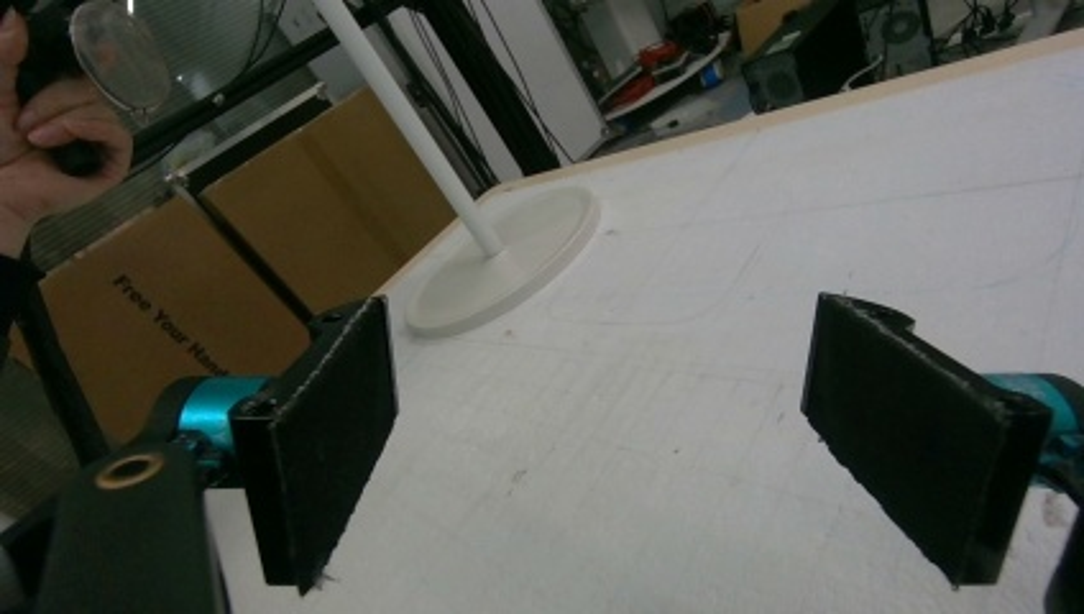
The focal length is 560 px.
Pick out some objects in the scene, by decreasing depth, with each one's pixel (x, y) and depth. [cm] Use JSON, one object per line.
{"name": "brown cardboard box", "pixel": [338, 205], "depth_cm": 189.6}
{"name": "brown cardboard box", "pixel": [159, 300], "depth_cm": 165.1}
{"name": "white round-base stand", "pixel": [543, 234], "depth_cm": 49.4}

